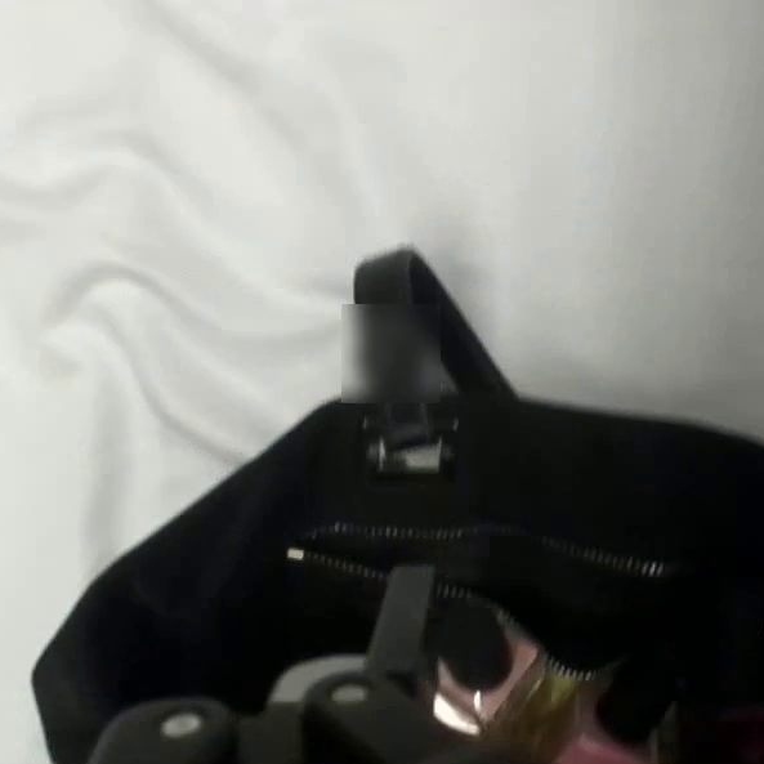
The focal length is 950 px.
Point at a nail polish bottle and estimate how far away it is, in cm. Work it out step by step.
Location: (610, 758)
Edge pixels: (572, 713), (657, 744)
Apparent size = √((657 - 572)² + (744 - 713)²) = 90 px
Real size ≈ 2.7 cm
Distance = focal length × real size / apparent size = 950 × 2.7 / 90 = 28.5 cm
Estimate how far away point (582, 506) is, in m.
0.261
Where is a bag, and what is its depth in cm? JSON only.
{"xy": [644, 532], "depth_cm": 26.2}
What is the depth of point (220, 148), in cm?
32.8
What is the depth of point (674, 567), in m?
0.267
